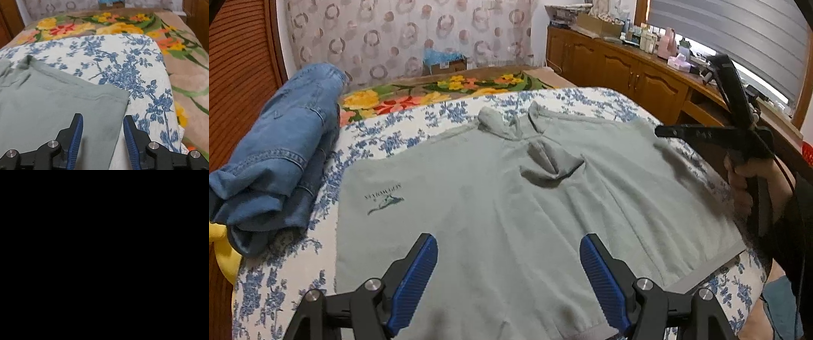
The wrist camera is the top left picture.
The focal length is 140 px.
- the blue-and-white floral quilt located at (x=118, y=66) vs the spot at pixel (x=126, y=44) closest: the blue-and-white floral quilt located at (x=118, y=66)
- camera depth of the pants located at (x=32, y=112): 191mm
- front-most of the flowered blanket located at (x=198, y=78), the spot at pixel (x=132, y=152): the spot at pixel (x=132, y=152)
- the spot at pixel (x=62, y=21) or the spot at pixel (x=109, y=84) nearer camera: the spot at pixel (x=109, y=84)
- the spot at pixel (x=109, y=52)/the spot at pixel (x=116, y=83) farther from lens: the spot at pixel (x=109, y=52)
